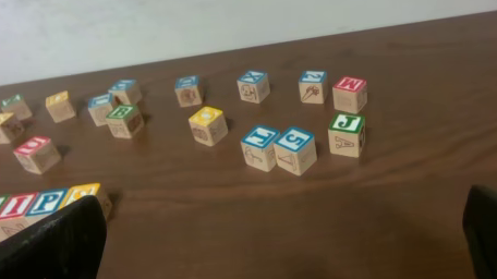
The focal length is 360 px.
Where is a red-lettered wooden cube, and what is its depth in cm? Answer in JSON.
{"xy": [36, 153], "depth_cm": 39.3}
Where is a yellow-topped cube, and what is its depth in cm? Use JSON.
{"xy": [208, 123], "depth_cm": 38.5}
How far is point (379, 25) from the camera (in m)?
0.616
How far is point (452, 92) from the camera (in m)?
0.415
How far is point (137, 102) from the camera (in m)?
0.513
